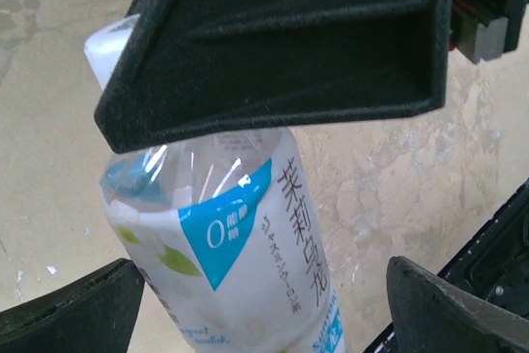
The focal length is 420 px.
Sideways, where's the bottle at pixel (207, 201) compared to the fingertips? Give it in cm. Positive means right. -1.2
Please tell me the depth of the bottle as seen from the camera. Give it in cm. 10.4
